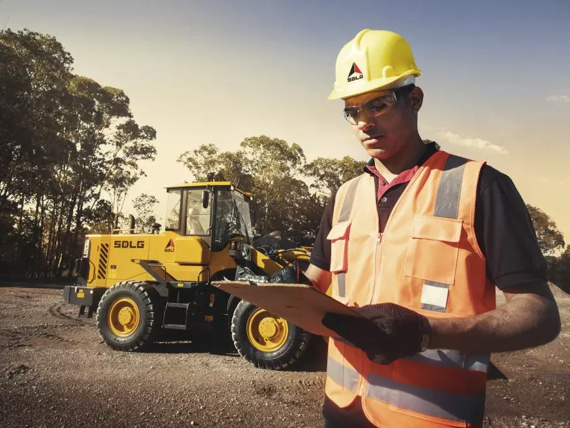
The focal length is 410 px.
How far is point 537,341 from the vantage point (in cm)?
124

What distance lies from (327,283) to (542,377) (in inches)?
230

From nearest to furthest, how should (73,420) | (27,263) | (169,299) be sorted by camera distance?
(73,420)
(169,299)
(27,263)

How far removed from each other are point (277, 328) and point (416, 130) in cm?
526

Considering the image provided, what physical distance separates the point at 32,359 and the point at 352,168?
30.9m

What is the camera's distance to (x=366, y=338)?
4.07 ft

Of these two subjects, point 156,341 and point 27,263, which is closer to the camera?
point 156,341

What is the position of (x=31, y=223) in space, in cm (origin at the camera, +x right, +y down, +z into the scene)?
(-1693, 62, 2774)

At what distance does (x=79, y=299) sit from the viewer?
27.8 feet

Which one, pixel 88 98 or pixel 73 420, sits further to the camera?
pixel 88 98

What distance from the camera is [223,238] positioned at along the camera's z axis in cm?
777

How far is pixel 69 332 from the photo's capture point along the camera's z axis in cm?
880

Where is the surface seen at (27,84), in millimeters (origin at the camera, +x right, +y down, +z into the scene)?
(-15174, -7617, 24433)

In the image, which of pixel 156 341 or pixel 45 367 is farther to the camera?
pixel 156 341

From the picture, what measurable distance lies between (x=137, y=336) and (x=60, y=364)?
126cm

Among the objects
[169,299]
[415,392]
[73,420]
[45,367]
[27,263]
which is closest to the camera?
[415,392]

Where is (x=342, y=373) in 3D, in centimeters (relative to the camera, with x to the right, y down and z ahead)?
(22, 62, 161)

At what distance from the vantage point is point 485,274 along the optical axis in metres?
1.37

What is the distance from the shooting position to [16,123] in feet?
77.0

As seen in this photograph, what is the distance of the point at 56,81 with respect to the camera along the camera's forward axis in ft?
88.9

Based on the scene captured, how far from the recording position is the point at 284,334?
6465 millimetres

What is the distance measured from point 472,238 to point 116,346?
7.23 metres

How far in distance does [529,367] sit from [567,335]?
13.5ft
